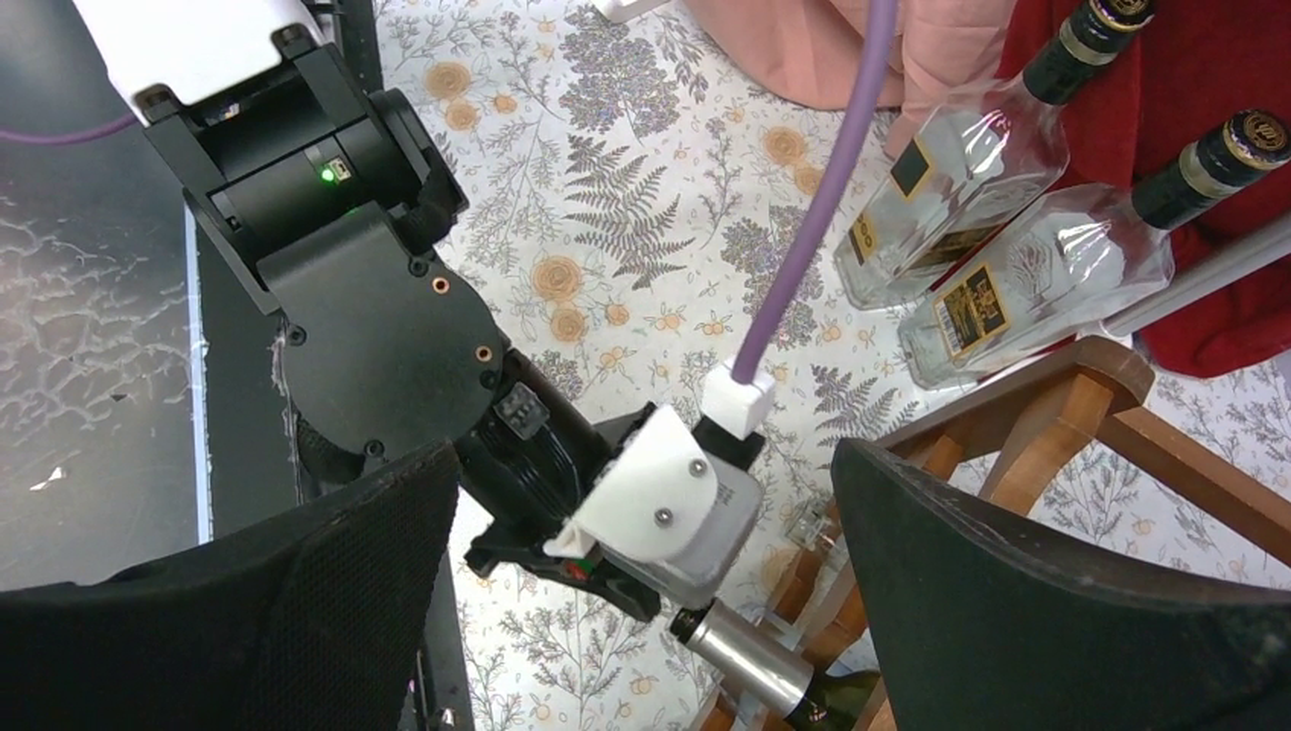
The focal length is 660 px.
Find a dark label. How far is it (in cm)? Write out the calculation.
Position in the image: (970, 308)
Edges: (958, 284), (982, 340)
Apparent size = sqrt((982 - 958)**2 + (340 - 284)**2) = 61 px
Physical size ~ 4.1 cm
Distance from the camera = focal length * physical size / apparent size = 660 * 4.1 / 61 = 44.4 cm
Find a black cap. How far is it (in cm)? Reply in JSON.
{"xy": [1244, 148], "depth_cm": 27.4}
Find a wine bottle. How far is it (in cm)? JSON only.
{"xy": [813, 699], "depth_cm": 30.7}
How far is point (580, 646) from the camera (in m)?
0.451
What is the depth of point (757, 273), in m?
0.546
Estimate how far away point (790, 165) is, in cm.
58.0
